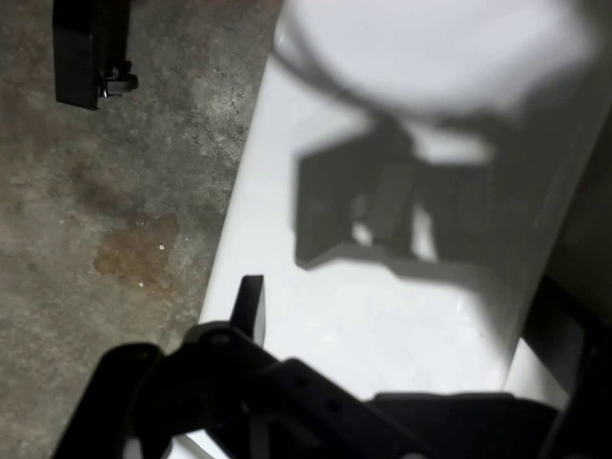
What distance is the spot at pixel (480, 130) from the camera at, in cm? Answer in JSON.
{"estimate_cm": 14.7}
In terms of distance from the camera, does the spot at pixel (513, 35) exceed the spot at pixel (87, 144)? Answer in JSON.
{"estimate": false}
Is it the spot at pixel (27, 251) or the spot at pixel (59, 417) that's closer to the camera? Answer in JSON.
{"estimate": "spot at pixel (27, 251)"}
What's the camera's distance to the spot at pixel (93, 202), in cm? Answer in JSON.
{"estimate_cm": 113.6}
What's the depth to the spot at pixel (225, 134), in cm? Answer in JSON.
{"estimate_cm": 105.6}
